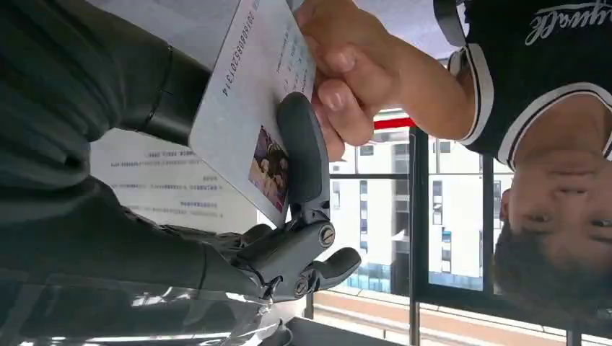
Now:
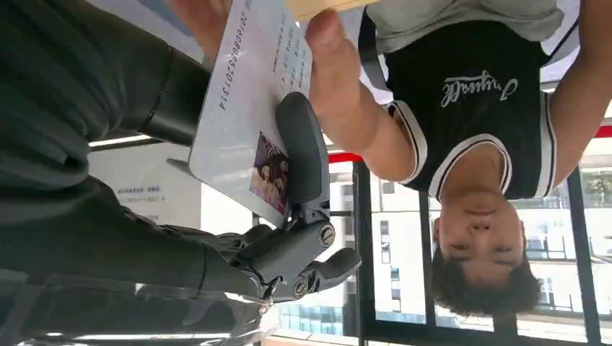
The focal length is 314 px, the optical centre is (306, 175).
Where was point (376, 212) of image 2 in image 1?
[432, 172]
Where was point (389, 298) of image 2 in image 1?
[439, 258]
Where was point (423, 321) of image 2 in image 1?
[479, 286]
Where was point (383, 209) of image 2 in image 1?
[440, 169]
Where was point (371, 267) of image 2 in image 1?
[426, 228]
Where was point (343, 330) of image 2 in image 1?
[390, 288]
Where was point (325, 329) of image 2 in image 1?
[372, 284]
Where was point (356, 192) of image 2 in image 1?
[412, 152]
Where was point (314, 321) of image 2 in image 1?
[362, 276]
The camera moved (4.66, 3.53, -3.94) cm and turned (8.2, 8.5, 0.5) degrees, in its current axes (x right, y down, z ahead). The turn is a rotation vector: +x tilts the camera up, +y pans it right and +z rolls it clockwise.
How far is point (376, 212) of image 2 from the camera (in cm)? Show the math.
Same point in image 1: (432, 172)
Lens distortion: small
With the camera's turn undone = (432, 172) rotated by (-8.2, -8.5, -0.5) degrees = (382, 215)
Shift in x = 382 − 376 = 6 px, too small to triangulate
Depth ≈ 374.6 cm
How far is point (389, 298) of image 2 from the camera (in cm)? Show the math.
Same point in image 1: (439, 258)
Lens distortion: small
With the camera's turn undone = (439, 258) rotated by (-8.2, -8.5, -0.5) degrees = (393, 302)
Shift in x = 393 − 389 = 4 px, too small to triangulate
Depth ≈ 352.1 cm
